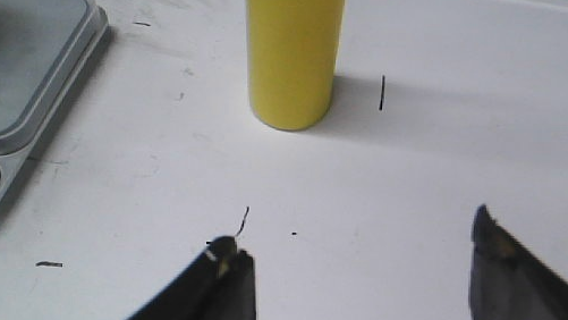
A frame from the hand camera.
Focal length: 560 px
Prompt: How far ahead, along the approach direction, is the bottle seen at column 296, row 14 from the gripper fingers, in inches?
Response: 8.8 in.

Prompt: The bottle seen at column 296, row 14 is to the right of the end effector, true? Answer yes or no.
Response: No.

